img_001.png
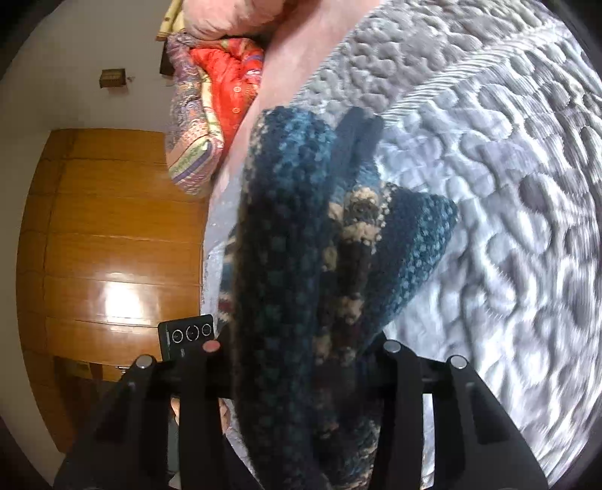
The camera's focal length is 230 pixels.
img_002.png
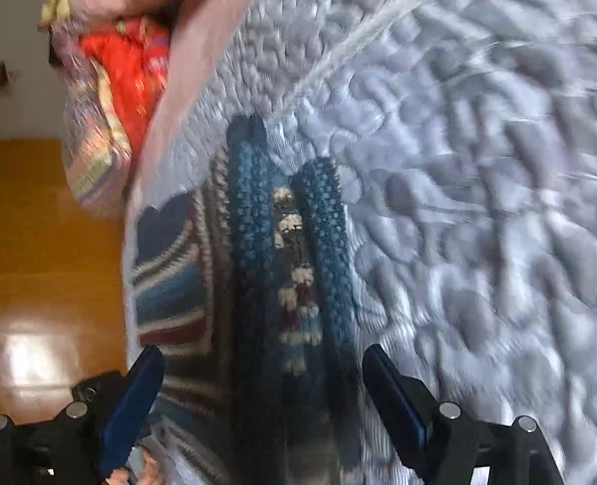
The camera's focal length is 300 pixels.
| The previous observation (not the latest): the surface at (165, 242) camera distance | 1.85 meters |
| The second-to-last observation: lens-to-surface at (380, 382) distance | 0.07 meters |
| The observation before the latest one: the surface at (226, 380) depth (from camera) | 0.07 meters |
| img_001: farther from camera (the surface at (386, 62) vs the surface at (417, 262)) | the surface at (386, 62) |
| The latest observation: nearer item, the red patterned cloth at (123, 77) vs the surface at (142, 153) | the red patterned cloth at (123, 77) |
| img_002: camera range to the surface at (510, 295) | 0.09 meters |
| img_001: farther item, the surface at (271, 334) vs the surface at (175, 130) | the surface at (175, 130) |
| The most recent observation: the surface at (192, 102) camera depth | 0.40 meters |
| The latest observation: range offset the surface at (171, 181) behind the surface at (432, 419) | 0.38 meters |
